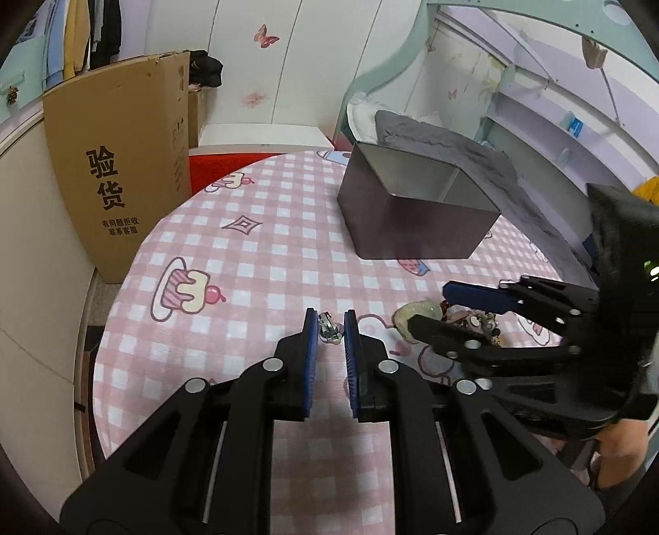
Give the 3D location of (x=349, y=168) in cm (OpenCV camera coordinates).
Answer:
(1.8, -8.1, 23.3)

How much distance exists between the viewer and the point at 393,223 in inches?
7.42

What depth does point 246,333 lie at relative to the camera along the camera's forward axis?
0.473 ft

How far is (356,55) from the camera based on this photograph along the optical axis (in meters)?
1.038

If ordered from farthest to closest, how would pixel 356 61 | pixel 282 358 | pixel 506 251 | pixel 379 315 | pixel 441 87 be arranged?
1. pixel 441 87
2. pixel 356 61
3. pixel 506 251
4. pixel 379 315
5. pixel 282 358

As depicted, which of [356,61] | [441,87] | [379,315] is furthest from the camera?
[441,87]

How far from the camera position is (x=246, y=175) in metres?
0.261

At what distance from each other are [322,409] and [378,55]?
1.508 meters

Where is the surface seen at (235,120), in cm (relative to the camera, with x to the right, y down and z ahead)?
(-50.5, -70.0, 114.5)

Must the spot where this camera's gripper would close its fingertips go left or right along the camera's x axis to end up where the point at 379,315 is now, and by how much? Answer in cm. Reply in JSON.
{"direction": "right", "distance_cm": 3.5}

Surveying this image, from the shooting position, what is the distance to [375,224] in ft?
0.622

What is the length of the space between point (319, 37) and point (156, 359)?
1.389 metres

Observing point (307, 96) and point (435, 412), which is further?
point (307, 96)

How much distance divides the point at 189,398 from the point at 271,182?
23.8cm

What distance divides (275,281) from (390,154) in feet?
0.557

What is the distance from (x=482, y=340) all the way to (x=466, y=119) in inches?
75.78

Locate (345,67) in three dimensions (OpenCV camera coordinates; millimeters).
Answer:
(77, -984, 1082)

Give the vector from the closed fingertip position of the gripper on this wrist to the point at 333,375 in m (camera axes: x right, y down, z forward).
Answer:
(0.002, 0.038, 0.009)

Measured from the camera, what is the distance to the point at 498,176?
1168 millimetres

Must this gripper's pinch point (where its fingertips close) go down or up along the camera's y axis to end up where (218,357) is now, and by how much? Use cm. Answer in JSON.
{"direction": "down", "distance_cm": 2.5}

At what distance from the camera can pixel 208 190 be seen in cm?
22.9

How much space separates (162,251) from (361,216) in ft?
0.537

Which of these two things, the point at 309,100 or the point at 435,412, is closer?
the point at 435,412

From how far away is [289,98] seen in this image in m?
1.150

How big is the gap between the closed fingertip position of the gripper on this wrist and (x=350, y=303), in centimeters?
5.1

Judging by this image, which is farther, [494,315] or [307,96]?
[307,96]

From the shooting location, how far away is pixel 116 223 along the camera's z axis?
614mm
